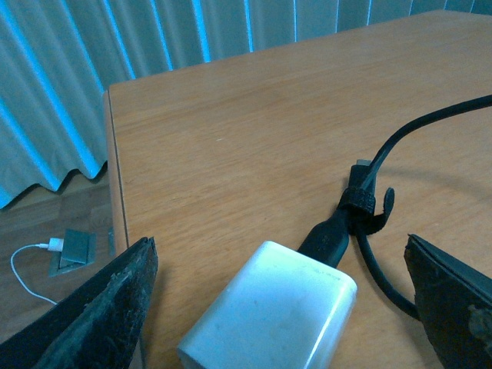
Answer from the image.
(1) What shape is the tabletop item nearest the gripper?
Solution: A rounded rectangular block
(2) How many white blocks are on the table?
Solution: There is one white block on the table.
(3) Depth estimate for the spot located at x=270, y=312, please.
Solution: The depth of the spot located at x=270, y=312 is 9.1 centimetres.
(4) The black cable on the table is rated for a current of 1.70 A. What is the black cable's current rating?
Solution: The black cable is rated for 1.70 A.
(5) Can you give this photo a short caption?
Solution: Gripper over a white block and black cable
